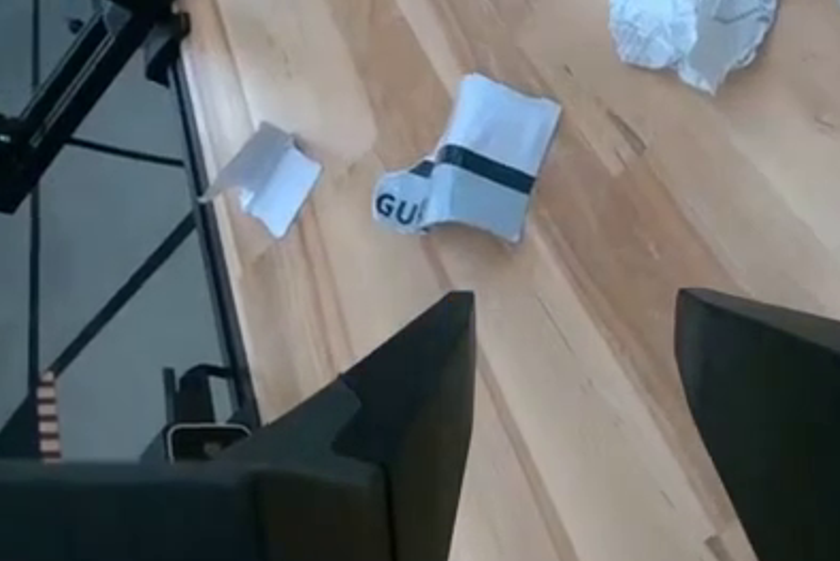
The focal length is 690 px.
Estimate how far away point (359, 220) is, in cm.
36.4
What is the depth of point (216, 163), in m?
0.470
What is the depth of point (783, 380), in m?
0.074
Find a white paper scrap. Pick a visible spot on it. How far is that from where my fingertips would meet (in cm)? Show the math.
Where the fingertips would meet: at (577, 316), depth ≈ 10.9 cm
White paper scrap: at (267, 171), depth ≈ 40.8 cm
Forward = object depth − fingertip depth = 40.8 − 10.9 = 29.9 cm
Right of the fingertips ≈ -15.4 cm
Down from the fingertips ≈ -3.5 cm
Total distance = √(forward² + right² + down²) = √(29.9² + (-15.4)² + (-3.5)²) = 33.8 cm
